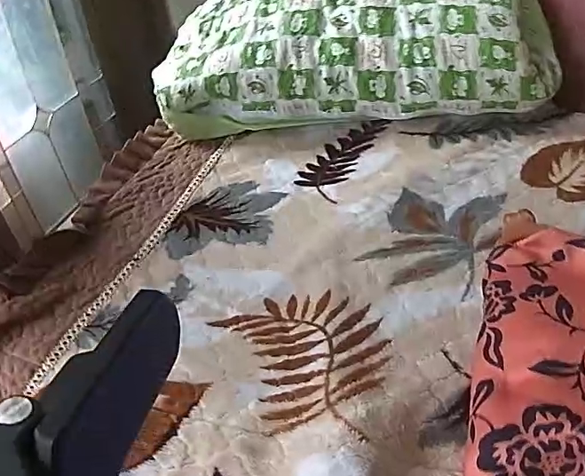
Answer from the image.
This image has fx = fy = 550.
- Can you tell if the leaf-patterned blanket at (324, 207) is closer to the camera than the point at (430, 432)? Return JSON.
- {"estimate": false}
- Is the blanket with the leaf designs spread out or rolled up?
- Spread out
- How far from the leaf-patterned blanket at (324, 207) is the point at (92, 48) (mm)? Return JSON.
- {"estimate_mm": 752}
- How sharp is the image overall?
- The image is somewhat soft and lacks fine detail, although the main patterns remain discernible.
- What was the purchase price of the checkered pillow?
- The purchase price of the pillow cannot be determined from the photo.
